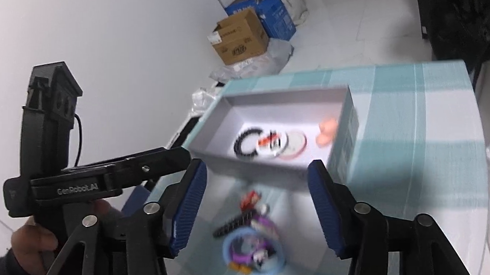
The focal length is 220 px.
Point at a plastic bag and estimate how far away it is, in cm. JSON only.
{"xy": [271, 63], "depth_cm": 117.2}
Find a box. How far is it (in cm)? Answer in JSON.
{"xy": [238, 38], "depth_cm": 115.0}
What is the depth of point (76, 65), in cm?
71.7
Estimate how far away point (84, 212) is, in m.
0.130
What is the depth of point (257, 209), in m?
0.221
